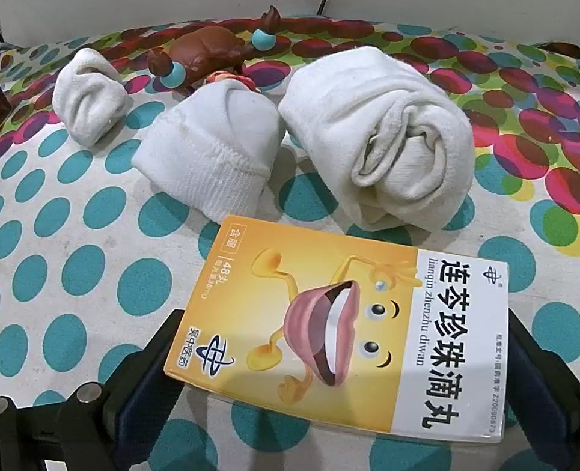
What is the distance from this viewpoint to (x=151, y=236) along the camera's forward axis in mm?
146

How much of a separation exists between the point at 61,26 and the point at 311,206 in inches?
13.71

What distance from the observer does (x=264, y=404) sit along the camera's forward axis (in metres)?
0.081

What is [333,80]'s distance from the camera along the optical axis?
111mm

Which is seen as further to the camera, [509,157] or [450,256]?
[509,157]

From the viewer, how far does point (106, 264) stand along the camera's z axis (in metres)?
0.141

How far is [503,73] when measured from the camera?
184 millimetres

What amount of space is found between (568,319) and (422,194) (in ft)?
0.243

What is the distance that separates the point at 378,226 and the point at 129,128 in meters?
0.148

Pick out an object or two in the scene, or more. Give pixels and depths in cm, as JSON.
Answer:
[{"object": "orange-and-white medicine box", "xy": [347, 327], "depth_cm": 8.8}]

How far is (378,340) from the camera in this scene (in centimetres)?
8.5

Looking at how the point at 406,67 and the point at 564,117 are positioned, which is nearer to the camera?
the point at 406,67

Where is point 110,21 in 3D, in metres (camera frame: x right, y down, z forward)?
(-0.175, -0.192, 0.274)

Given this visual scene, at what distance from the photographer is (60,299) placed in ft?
0.441

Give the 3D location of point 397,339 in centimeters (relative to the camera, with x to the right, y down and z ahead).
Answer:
(2.5, 2.6, 8.4)

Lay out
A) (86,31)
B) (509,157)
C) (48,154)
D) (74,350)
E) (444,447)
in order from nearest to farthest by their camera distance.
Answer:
(444,447)
(74,350)
(509,157)
(48,154)
(86,31)

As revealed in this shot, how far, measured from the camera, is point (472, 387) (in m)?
0.075

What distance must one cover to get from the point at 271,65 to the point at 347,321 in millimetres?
170
